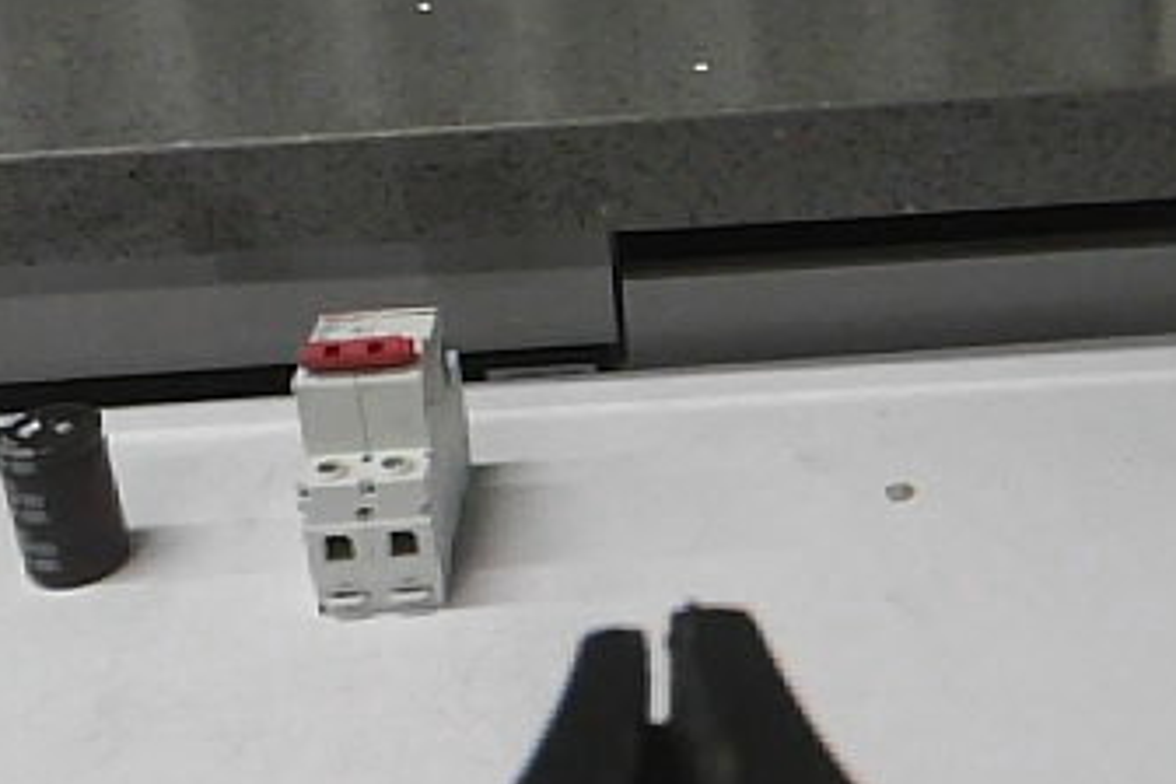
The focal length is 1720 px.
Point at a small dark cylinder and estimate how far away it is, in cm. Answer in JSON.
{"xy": [50, 453], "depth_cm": 48.1}
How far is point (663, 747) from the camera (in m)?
0.09
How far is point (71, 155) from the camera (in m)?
0.55
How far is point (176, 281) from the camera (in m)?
0.58
